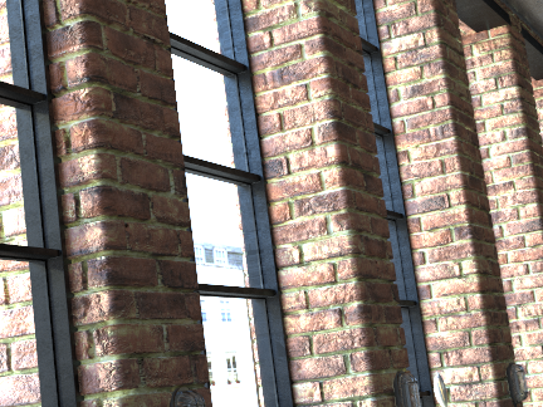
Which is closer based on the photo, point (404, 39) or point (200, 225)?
point (200, 225)

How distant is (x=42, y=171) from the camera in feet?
6.96

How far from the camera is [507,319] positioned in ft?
14.6

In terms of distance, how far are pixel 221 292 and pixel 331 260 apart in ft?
1.30

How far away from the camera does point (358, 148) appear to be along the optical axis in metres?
3.36

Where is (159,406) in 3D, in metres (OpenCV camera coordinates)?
(-0.21, 0.39, 2.09)

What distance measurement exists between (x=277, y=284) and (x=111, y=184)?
1191 mm

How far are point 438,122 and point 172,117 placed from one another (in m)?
2.18

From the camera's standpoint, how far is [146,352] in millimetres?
2091

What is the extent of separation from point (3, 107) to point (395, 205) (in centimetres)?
252

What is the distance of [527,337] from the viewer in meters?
5.33

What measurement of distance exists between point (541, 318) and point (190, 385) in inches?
134

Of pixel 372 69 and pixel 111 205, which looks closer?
pixel 111 205

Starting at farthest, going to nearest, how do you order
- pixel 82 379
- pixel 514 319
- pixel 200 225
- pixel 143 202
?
1. pixel 514 319
2. pixel 200 225
3. pixel 143 202
4. pixel 82 379

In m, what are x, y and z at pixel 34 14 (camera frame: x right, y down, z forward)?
(-0.47, -0.38, 2.17)

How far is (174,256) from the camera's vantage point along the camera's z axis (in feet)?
7.43

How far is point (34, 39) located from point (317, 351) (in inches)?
54.4

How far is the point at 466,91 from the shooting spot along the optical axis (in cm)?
459

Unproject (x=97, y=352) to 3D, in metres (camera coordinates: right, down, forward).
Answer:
(-0.32, 0.28, 2.04)

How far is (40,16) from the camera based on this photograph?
217 cm

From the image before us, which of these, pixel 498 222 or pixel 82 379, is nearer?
pixel 82 379

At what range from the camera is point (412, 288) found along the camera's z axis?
4317 mm

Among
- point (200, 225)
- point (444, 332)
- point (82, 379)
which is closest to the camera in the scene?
point (82, 379)
